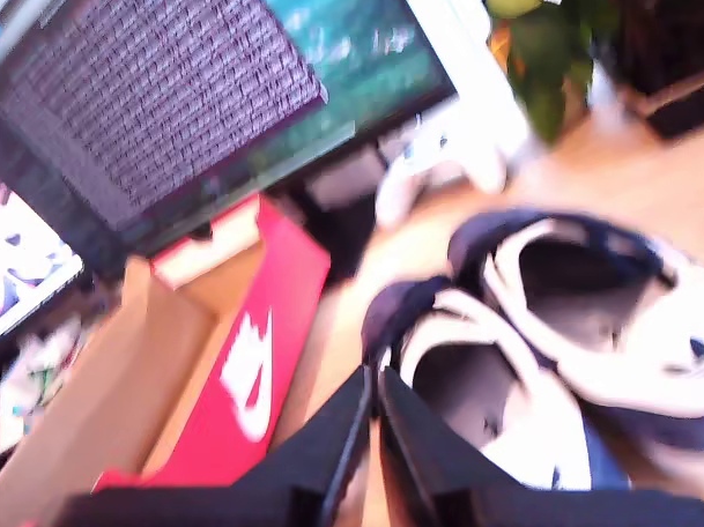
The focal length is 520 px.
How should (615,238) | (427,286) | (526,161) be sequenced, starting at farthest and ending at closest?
(526,161) > (427,286) > (615,238)

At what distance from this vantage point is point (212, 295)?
2.168ft

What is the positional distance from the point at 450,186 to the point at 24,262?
59.2 cm

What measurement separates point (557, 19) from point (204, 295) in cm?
48.9

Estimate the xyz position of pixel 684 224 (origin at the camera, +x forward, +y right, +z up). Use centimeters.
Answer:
(33.7, 21.5, 2.5)

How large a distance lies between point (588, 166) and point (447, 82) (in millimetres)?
141

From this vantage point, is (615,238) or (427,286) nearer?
(615,238)

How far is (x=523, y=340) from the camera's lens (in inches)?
10.01

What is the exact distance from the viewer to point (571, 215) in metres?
0.263

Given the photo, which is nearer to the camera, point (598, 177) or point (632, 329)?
point (632, 329)

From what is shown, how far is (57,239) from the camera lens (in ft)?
2.252

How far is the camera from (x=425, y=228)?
1.787ft

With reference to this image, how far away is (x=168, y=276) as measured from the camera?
0.653 metres

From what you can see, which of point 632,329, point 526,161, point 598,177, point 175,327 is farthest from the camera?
point 175,327

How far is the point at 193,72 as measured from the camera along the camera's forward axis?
0.491 meters

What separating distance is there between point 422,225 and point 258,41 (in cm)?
23.6

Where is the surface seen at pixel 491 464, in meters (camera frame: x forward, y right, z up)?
(0.084, 0.022, -0.032)

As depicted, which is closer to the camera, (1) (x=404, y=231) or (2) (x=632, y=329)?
(2) (x=632, y=329)

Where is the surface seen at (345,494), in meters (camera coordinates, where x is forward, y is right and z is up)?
(0.089, -0.001, -0.039)

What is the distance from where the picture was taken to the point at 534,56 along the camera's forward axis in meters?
0.400

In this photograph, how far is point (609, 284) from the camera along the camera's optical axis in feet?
0.895

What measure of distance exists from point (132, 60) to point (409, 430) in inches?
20.05

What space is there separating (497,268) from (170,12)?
37.1cm
